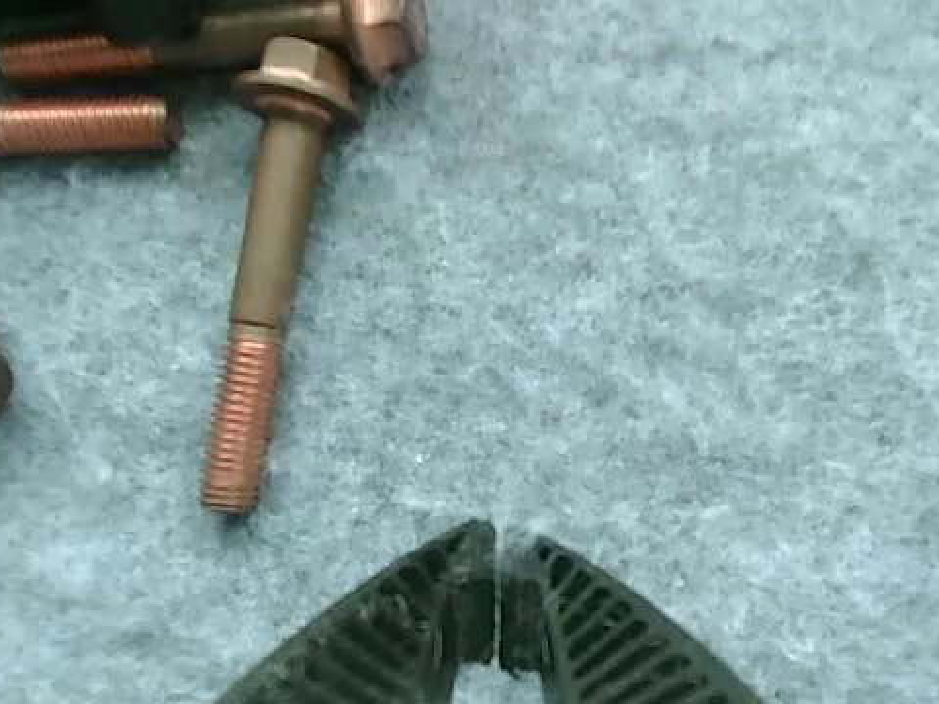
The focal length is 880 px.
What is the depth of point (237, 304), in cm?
13.7
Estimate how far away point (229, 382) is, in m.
0.137
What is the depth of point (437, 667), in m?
0.101
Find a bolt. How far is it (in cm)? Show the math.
Position in the image: (298, 90)
Endpoints: (269, 438), (302, 40)
Span in the image = sqrt((302 - 269)**2 + (438 - 40)**2) = 399 px
Real span ~ 6.3 cm
Distance from the camera = focal length * real span / span in the image = 880 * 6.3 / 399 = 13.9 cm
